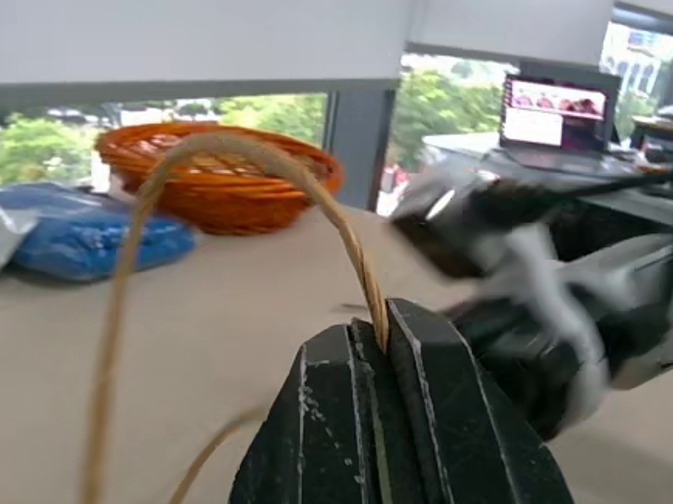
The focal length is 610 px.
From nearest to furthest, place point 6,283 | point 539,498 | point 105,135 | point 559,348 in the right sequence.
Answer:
point 539,498
point 559,348
point 6,283
point 105,135

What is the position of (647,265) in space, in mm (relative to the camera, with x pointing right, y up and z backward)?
(124, -6, -248)

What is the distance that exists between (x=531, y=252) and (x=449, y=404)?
0.193m

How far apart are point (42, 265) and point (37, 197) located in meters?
0.088

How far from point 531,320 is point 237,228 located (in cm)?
44.0

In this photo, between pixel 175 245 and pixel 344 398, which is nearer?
pixel 344 398

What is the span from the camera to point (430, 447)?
0.203 ft

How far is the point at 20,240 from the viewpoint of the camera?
467 mm

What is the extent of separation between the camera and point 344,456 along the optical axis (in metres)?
0.061

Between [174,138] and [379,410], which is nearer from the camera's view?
[379,410]

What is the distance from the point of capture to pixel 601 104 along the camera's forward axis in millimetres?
1579

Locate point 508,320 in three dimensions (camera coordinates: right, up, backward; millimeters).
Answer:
(65, -27, -233)

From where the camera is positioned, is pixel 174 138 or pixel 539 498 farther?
pixel 174 138

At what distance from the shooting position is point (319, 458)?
6.0 cm

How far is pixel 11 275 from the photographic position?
19.69 inches

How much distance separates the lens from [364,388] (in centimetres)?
7.2

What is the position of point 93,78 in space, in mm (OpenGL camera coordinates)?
(-338, 242, -856)

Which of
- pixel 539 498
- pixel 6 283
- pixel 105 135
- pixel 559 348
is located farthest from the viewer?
pixel 105 135

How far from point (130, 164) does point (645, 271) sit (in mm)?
477

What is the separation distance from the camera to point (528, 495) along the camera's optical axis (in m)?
0.059

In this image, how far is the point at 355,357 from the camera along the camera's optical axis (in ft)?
0.256

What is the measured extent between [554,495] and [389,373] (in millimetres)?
26
